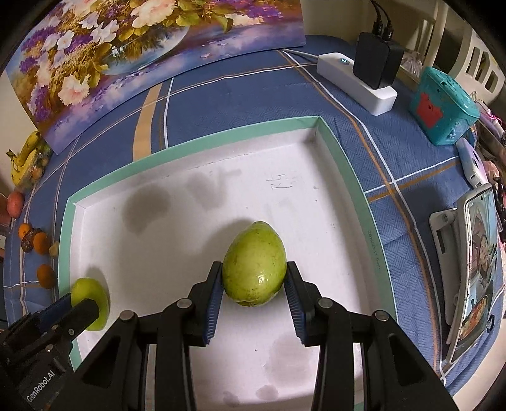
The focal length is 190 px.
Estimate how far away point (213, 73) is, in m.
0.23
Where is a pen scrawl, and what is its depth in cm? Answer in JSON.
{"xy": [281, 183], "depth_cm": 15.5}
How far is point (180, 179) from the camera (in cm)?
17.0
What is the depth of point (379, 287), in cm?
10.3
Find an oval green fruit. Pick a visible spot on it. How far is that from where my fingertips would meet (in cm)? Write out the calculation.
Where the fingertips would meet: pixel (253, 270), depth ≈ 12.9 cm
Oval green fruit: pixel (254, 264), depth ≈ 9.6 cm
Ahead = object depth − fingertip depth = 9.6 − 12.9 = -3.3 cm
Right of the fingertips ≈ 0.0 cm
Down from the fingertips ≈ -1.2 cm
Total distance = √(ahead² + right² + down²) = √((-3.3)² + 0.0² + (-1.2)²) = 3.5 cm
